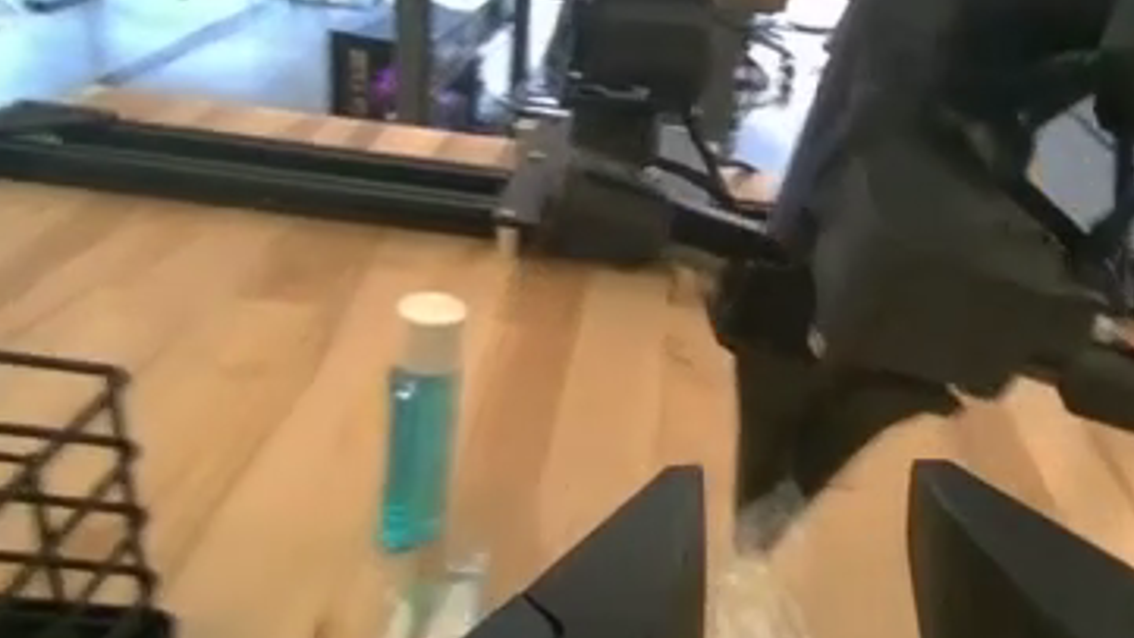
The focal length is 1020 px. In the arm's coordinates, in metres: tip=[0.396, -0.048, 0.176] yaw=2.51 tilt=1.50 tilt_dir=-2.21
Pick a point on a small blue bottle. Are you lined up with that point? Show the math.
Small blue bottle: at (435, 312)
Going straight down, the gripper lands: below the picture
Error right in the picture ≈ -0.093 m
Error up in the picture ≈ 0.216 m
Picture right, in the arm's axes = (cos(yaw), sin(yaw)) = (cos(2.51), sin(2.51)) = (-0.807, 0.590)
Picture up, in the arm's axes = (-sin(yaw), cos(yaw)) = (-0.590, -0.807)
Move = error right × picture right + error up × picture up = -0.093 × (-0.807, 0.590) + 0.216 × (-0.590, -0.807) = (-0.052, -0.229) m
Goal = tip + move = (0.396, -0.048) + (-0.052, -0.229) = (0.344, -0.277) m
Length of the move = √((-0.052)² + (-0.229)²) = 0.235 m
Lined up (within 0.02 m)? 0.235 ≥ 0.02, so no
